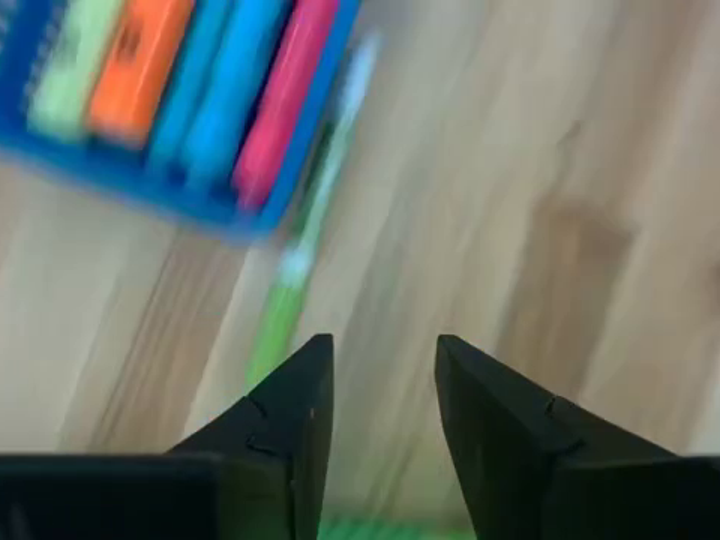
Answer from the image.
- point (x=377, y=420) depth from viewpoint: 17.6 centimetres
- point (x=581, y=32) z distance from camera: 18.3 centimetres
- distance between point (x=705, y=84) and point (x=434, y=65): 10.0 centimetres
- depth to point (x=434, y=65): 18.2 centimetres
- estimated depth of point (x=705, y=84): 18.3 centimetres
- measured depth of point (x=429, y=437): 17.6 centimetres
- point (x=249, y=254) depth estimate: 17.8 centimetres
